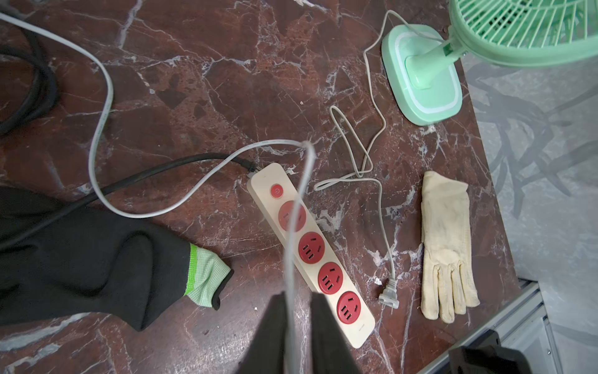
To touch the red button at (277, 191) and then the green desk fan, should the gripper travel to the right or left?
(a) right
(b) left
-> (a)
In an unmirrored copy of the camera image, which side of the red button at (277, 191) would the cream glove appear on: right or left?
(a) left
(b) right
-> (b)
If the cream glove were removed, would the number of items to the right of the gripper, from the camera's view, go down?
(a) no
(b) yes
-> (b)
In a 1x2 grid whose cells are indexed by increasing x, which cell contains the green desk fan, column 1 or column 0?
(a) column 1
(b) column 0
-> (a)
Lowering the maximum range of a depth filter until one of the cream glove or the red button at (277, 191) is dropped, which goes first?
(a) the cream glove
(b) the red button
-> (a)
Which of the red button at (277, 191) or the cream glove would a ball rolled straight from the camera at constant speed hit first, if aimed at each in turn?
(a) the cream glove
(b) the red button
-> (b)
